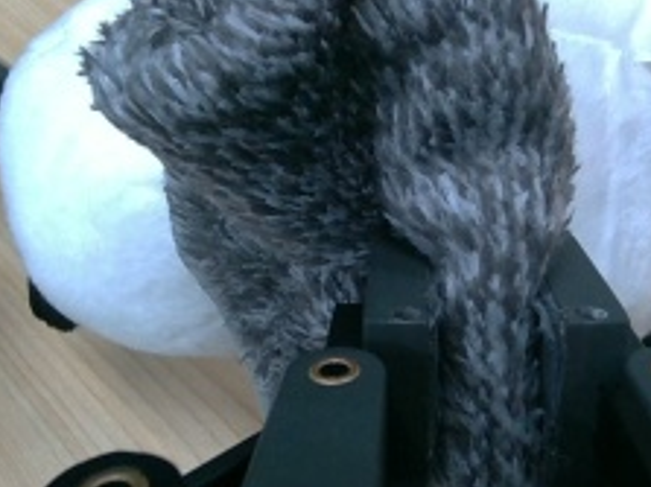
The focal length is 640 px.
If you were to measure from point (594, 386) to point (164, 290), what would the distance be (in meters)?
0.127

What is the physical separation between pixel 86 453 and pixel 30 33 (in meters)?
0.265

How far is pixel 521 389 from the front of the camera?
79 mm

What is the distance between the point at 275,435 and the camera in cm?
6.3

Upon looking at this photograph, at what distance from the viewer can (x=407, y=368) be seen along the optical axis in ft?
0.254

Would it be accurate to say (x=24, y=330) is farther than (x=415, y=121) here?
Yes

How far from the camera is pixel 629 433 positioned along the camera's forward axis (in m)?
0.066

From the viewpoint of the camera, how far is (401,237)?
0.093 m

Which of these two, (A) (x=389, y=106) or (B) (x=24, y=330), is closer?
(A) (x=389, y=106)

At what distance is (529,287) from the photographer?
8.1cm

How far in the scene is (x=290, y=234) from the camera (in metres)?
0.100

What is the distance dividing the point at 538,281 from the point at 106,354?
0.230 metres

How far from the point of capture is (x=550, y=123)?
81 mm

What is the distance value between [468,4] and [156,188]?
0.361ft

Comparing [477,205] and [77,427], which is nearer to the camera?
[477,205]

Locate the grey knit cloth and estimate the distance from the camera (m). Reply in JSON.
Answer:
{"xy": [413, 132], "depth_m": 0.084}

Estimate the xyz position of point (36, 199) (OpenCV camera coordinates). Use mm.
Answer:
(-76, -12, 181)

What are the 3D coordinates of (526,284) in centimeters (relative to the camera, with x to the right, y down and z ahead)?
(2.7, 0.5, 8.1)
